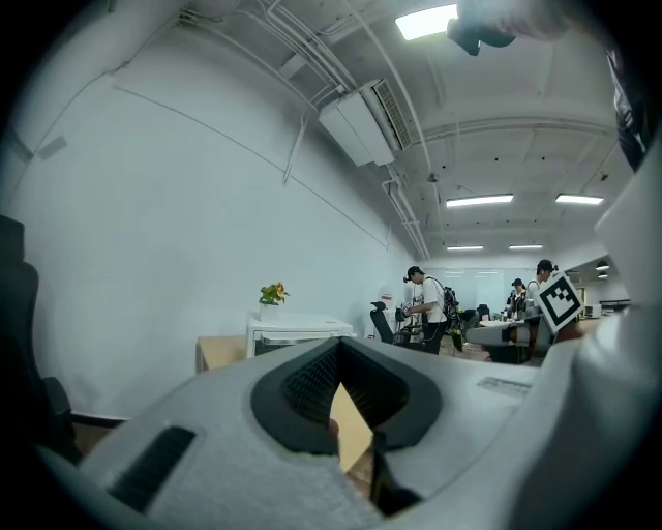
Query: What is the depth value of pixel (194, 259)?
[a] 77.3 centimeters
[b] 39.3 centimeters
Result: [a] 77.3 centimeters
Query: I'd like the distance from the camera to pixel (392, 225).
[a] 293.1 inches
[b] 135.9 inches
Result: [b] 135.9 inches
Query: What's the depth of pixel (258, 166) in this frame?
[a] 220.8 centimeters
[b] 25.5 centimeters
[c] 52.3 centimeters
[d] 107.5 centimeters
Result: [d] 107.5 centimeters
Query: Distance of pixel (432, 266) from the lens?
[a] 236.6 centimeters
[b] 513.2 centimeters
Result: [b] 513.2 centimeters
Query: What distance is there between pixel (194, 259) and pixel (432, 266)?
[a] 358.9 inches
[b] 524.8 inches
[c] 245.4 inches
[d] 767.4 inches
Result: [c] 245.4 inches
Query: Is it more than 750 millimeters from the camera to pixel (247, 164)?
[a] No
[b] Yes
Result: [b] Yes
